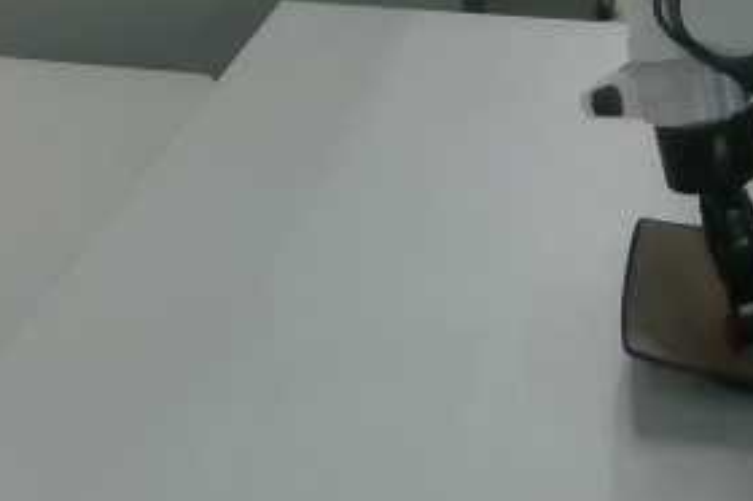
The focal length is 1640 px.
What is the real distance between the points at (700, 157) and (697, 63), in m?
0.070
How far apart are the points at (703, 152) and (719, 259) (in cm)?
8.8
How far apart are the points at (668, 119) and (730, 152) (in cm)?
4.9
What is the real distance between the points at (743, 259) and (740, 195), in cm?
4.6
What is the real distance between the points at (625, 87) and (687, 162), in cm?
7.0
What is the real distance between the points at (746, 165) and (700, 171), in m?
0.031
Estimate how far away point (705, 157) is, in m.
1.148
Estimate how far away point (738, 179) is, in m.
1.152
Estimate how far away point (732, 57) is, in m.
1.005
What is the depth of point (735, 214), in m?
1.162
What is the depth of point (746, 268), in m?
1.159
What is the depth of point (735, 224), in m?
1.158
